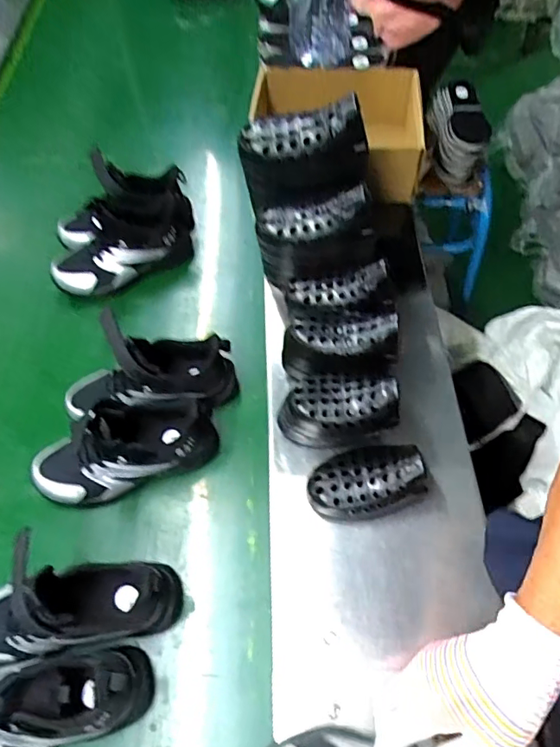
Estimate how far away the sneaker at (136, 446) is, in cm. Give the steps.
Edge pixels: (31, 480), (211, 411)
True span parallel to the image plane ≈ 22.4 cm
Span in pixels = √((211 − 31)² + (480 − 411)²) = 193 px
Focal length ≈ 510 px
Depth = focal length × true span / span in pixels = 510 × 22.4 / 193 = 59.2 cm
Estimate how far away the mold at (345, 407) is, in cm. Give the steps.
Edge pixels: (276, 419), (399, 409)
True span parallel to the image plane ≈ 13.8 cm
Span in pixels = √((399 − 276)² + (419 − 409)²) = 123 px
Depth = focal length × true span / span in pixels = 510 × 13.8 / 123 = 57.2 cm
